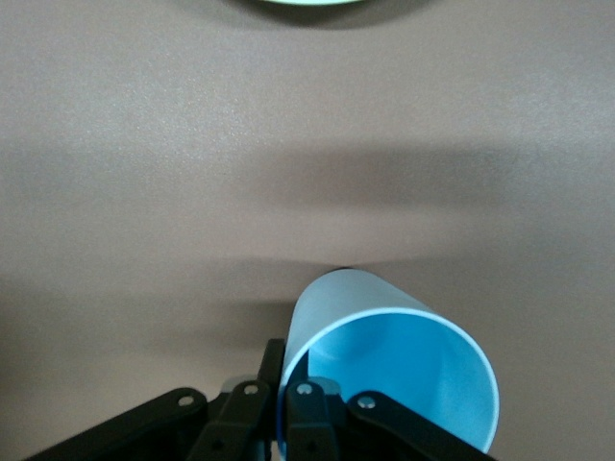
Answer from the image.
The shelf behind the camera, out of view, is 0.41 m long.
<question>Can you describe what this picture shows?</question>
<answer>A black gripper is at a light blue cup on a plain greyish surface, with the edge of a pale green object at the top.</answer>
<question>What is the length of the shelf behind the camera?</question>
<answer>0.41 m</answer>
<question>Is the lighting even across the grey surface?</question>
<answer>No, the surface has soft, uneven patches of light and shadow.</answer>
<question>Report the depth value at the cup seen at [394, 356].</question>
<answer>That's 18.8 cm.</answer>
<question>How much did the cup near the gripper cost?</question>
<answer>I can't tell its price from the photo.</answer>
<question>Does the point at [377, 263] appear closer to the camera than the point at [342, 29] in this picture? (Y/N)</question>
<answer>N</answer>
